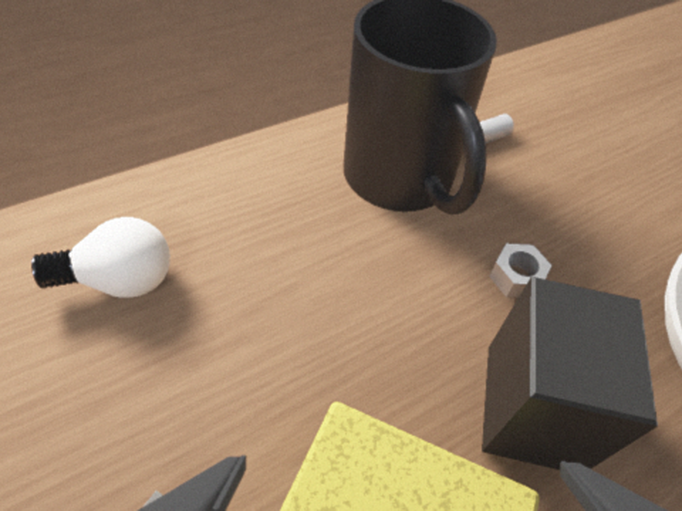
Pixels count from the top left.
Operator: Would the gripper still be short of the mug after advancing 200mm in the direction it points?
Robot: no
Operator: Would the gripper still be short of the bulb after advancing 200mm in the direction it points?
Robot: no
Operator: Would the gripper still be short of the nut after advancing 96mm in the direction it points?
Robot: yes
